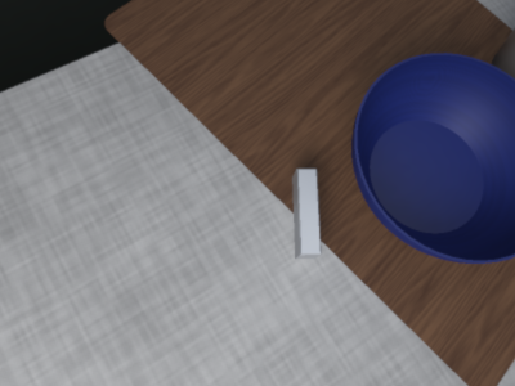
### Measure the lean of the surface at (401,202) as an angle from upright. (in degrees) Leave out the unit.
90

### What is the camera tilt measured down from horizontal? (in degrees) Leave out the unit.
74

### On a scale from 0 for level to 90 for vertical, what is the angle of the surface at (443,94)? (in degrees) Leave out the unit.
58

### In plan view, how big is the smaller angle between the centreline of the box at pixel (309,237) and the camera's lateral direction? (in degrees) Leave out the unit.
90

